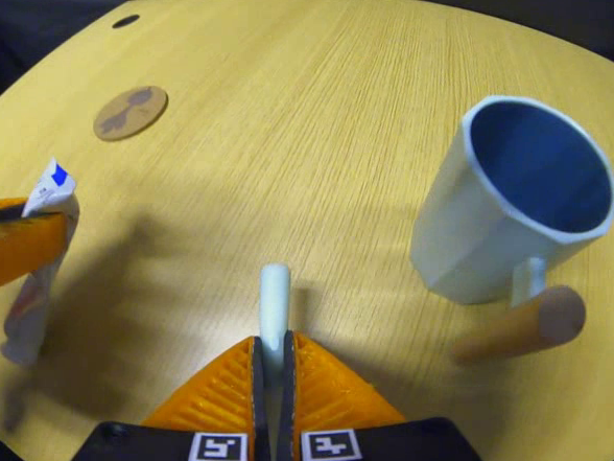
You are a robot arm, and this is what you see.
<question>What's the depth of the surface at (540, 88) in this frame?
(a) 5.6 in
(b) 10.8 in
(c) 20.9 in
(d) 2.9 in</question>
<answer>b</answer>
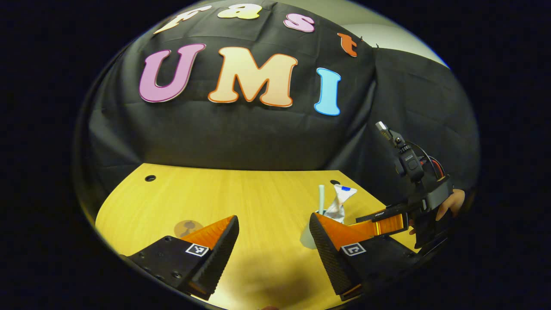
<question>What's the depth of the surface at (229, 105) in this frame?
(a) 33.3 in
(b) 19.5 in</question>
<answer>b</answer>
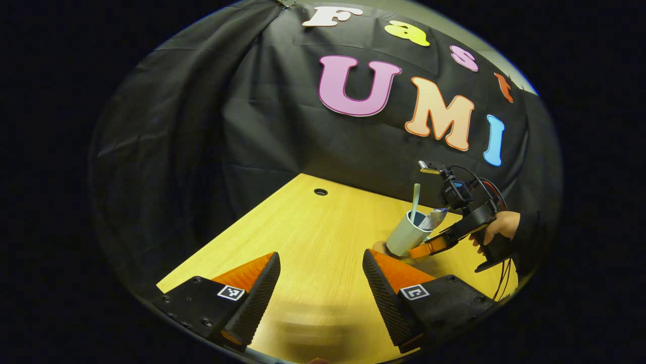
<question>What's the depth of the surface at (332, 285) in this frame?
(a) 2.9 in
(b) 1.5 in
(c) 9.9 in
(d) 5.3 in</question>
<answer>c</answer>
